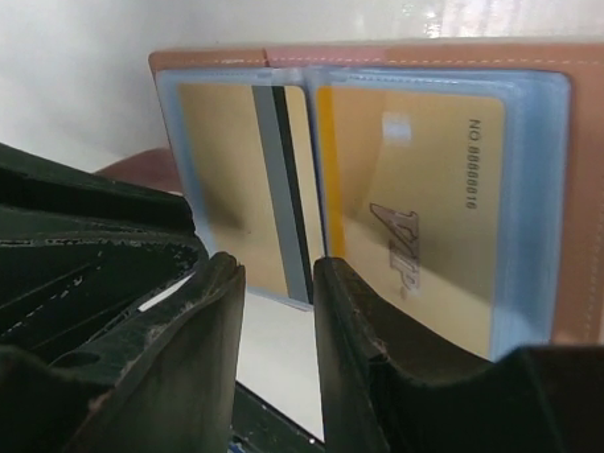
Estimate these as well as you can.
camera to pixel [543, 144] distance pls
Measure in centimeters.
12.2 centimeters
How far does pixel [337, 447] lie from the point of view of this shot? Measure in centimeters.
9.3 centimeters
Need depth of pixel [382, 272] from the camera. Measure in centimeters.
16.9 centimeters
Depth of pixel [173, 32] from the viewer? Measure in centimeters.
18.4 centimeters
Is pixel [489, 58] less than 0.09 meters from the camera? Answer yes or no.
no
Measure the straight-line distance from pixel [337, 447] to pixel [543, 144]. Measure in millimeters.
82 millimeters
